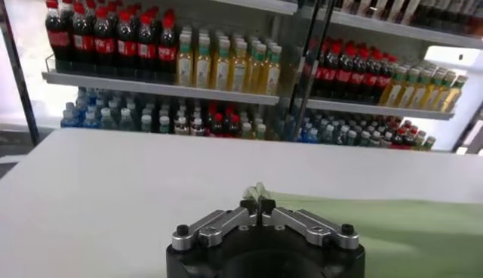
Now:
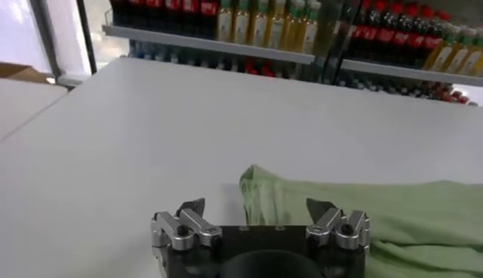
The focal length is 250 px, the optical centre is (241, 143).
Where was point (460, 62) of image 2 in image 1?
[409, 98]
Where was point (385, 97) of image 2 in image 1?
[360, 153]
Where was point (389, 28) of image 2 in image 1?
[346, 69]
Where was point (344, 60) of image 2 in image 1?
[308, 100]
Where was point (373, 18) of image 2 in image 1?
[331, 60]
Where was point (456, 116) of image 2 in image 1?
[428, 169]
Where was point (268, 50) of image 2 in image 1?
[232, 94]
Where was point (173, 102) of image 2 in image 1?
[129, 196]
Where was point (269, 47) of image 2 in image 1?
[232, 91]
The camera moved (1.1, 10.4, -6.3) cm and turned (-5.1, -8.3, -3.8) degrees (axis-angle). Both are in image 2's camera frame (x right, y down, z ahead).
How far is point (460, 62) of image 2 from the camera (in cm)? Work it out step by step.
Match in image 1: (409, 98)
Lens distortion: small
Without the rotation = (409, 98) rotated by (5.1, 8.3, 3.8) degrees = (476, 82)
Disparity in y = 82 - 62 = 20 px
Pixels from centre = 82 - 143 = -61 px
Depth = (focal length * move down - pixels from centre * move ahead) / disparity = (250 * 10.4 - (-61) * (-6.3)) / 20 = (2600 - 384.3) / 20 = 2215.7 / 20 = 110.8 cm
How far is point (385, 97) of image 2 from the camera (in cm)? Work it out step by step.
Match in image 1: (360, 153)
Lens distortion: small
Without the rotation = (360, 153) rotated by (5.1, 8.3, 3.8) degrees = (408, 140)
Disparity in y = 140 - 97 = 43 px
Pixels from centre = 140 - 143 = -3 px
Depth = (focal length * move down - pixels from centre * move ahead) / disparity = (250 * 10.4 - (-3) * (-6.3)) / 43 = (2600 - 18.9) / 43 = 2581.1 / 43 = 60.0 cm
